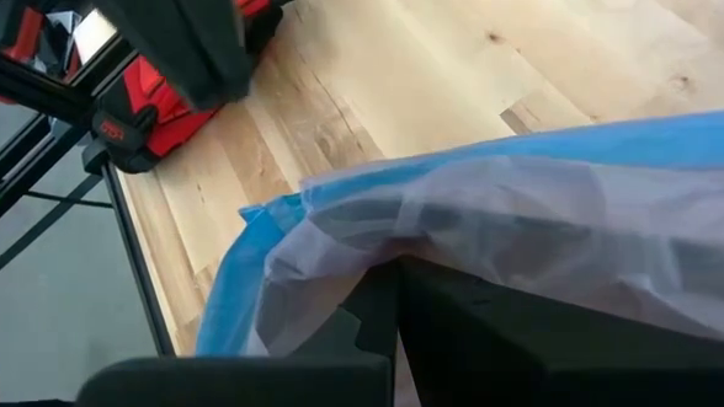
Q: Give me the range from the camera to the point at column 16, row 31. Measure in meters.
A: 1.66 m
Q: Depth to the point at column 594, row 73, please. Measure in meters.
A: 0.29 m
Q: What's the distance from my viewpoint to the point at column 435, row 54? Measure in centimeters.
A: 34 cm
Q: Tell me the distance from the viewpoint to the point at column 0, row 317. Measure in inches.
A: 69 in
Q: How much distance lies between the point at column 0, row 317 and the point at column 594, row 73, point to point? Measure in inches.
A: 94 in
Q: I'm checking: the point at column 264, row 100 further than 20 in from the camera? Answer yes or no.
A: no
